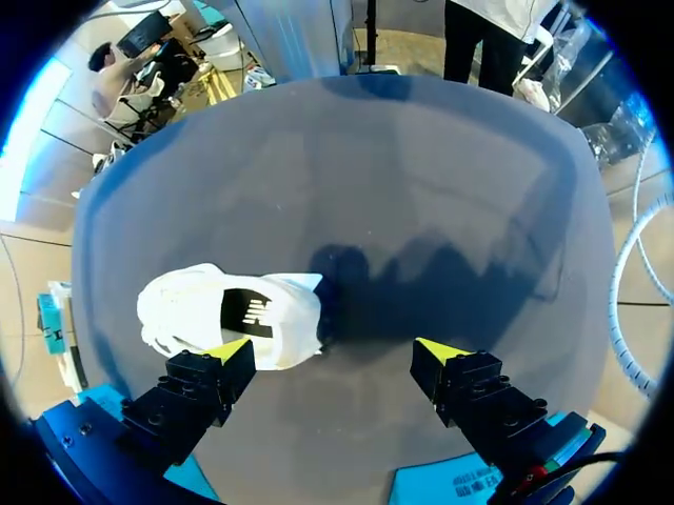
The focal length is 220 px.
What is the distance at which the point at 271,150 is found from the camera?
0.280 m

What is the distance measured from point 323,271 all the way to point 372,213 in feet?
0.294

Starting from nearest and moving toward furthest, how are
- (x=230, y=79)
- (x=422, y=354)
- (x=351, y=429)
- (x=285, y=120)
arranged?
(x=422, y=354) → (x=351, y=429) → (x=285, y=120) → (x=230, y=79)

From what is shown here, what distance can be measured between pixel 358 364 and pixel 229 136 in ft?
1.259

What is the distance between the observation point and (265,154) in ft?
0.919

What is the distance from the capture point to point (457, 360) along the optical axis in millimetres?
74

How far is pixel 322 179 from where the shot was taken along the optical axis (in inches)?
10.53

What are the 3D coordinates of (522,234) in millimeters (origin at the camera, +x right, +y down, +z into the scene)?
(267, -34, 231)

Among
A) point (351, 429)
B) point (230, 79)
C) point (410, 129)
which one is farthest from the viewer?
point (230, 79)

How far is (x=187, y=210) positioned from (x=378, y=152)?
295mm

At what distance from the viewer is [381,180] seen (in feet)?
0.850

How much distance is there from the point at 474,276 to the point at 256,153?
0.338 m

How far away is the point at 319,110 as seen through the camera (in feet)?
0.911

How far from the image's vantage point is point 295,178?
0.271 meters

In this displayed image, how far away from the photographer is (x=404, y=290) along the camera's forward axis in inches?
9.65

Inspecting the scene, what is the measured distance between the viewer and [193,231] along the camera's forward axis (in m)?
0.284

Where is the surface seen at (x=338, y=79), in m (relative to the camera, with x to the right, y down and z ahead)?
(0.006, -0.294, 0.280)

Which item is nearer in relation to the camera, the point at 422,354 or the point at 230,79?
the point at 422,354

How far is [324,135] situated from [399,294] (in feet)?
0.751

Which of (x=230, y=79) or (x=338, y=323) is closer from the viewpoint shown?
(x=338, y=323)

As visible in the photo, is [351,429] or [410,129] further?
[410,129]

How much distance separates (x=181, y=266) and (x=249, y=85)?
99.5 cm

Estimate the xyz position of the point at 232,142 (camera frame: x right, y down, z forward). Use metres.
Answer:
(-0.161, -0.181, 0.290)
